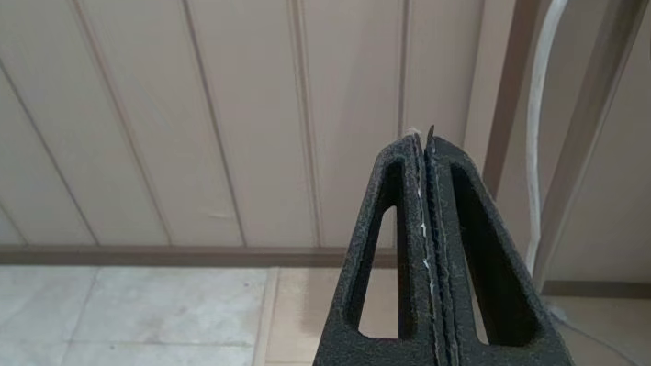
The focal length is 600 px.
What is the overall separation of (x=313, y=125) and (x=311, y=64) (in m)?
0.093

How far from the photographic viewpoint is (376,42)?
67.9cm

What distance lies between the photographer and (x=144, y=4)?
0.662m

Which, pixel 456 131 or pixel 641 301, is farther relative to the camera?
pixel 641 301

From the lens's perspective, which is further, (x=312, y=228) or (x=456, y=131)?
(x=312, y=228)

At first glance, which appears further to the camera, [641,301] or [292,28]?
[641,301]

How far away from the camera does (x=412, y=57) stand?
690 mm

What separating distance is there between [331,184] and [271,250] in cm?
18.2

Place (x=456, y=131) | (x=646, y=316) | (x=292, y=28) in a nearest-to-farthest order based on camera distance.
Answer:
(x=292, y=28), (x=456, y=131), (x=646, y=316)

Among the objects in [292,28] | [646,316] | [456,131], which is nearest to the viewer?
[292,28]

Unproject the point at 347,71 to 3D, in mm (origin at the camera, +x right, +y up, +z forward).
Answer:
(28, 133, 712)

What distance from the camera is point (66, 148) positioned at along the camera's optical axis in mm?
825

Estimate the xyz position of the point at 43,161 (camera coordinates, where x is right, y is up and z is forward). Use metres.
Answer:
(-0.381, 0.029, 0.845)

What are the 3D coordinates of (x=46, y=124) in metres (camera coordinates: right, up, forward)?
(-0.356, 0.076, 0.796)

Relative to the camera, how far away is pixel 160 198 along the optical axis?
0.892 metres

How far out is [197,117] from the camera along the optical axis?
2.548 ft

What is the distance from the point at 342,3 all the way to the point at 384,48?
7.3 centimetres

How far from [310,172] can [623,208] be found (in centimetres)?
43.1

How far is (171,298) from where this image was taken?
0.944 meters

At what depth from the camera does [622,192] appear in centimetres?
76.0

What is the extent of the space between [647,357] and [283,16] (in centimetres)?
69.8

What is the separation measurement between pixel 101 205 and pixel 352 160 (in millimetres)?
381

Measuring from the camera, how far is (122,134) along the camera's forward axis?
0.801m
